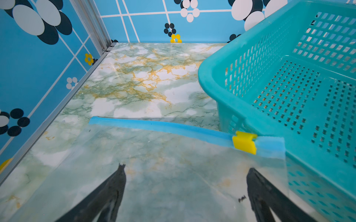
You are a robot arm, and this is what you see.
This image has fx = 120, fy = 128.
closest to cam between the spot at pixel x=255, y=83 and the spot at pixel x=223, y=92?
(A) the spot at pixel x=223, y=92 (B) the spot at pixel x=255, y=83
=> A
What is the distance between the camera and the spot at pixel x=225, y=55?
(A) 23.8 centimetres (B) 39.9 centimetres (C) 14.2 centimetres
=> C
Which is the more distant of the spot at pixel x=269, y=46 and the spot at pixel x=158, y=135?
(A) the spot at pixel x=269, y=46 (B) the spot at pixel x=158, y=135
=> A
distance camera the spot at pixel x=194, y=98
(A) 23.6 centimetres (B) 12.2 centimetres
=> A
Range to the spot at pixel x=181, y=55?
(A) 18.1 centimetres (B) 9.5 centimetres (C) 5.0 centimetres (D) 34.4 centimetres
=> D
